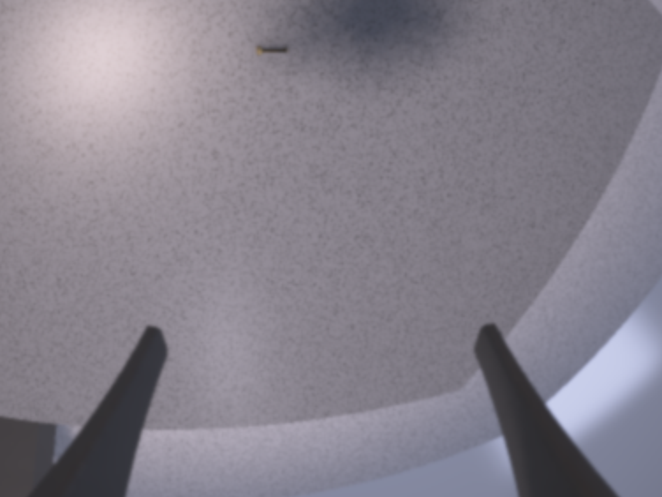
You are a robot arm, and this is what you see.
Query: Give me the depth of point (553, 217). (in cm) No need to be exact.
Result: Estimated at 51 cm.
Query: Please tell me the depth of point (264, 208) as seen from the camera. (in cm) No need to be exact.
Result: Somewhere near 36 cm.
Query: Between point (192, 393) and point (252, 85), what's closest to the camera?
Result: Point (252, 85).
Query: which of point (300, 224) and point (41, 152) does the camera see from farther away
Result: I think point (300, 224).
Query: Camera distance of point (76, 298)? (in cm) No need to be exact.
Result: It's roughly 36 cm from the lens.
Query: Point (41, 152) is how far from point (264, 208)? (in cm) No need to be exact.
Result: They're about 21 cm apart.
